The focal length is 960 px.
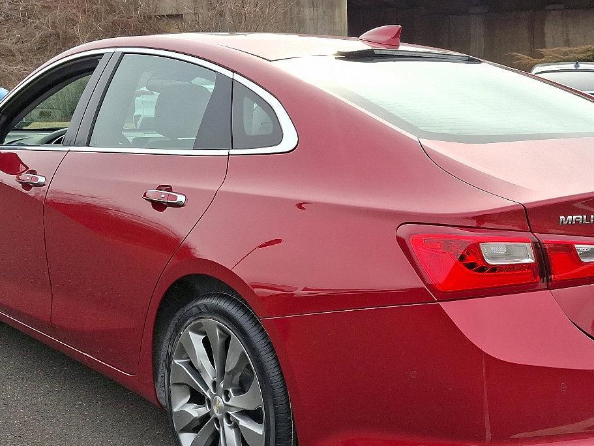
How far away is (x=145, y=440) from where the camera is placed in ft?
12.0

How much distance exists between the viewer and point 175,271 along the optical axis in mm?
3048

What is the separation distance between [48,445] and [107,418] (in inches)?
12.9

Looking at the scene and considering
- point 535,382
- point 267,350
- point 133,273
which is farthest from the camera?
point 133,273

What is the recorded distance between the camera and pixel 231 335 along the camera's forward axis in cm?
287

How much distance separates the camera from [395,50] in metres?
3.67

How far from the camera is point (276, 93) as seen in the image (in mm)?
2997

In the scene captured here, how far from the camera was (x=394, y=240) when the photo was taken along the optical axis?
2.39 m

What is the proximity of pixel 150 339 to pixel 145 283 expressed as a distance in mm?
200

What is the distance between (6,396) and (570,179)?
8.93 feet

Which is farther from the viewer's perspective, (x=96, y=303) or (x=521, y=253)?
(x=96, y=303)

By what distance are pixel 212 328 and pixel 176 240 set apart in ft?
1.01

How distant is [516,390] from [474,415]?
0.12 m

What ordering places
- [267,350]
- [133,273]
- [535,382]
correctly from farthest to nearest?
[133,273] > [267,350] > [535,382]

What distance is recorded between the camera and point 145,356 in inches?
131

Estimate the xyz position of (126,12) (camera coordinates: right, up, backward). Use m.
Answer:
(-5.07, 6.25, -29.40)

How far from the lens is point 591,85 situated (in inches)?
528

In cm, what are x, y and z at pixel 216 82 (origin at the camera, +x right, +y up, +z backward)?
(-27, 46, -326)

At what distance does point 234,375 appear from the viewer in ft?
9.55

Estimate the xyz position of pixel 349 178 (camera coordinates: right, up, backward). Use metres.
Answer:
(0.14, 0.12, -2.61)

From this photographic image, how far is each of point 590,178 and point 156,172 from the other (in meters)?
1.47

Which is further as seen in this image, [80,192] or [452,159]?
[80,192]

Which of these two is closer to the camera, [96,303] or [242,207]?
[242,207]
